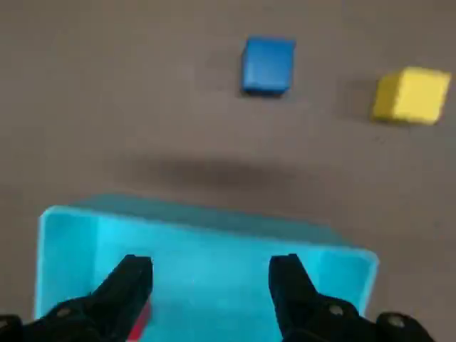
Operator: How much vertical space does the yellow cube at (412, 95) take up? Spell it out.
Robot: Five centimetres
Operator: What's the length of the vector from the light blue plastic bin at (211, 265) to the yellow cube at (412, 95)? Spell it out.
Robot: Thirty-one centimetres
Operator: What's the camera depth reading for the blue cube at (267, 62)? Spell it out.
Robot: Twenty-eight centimetres
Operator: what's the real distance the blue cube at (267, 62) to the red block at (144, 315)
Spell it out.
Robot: Thirty-four centimetres
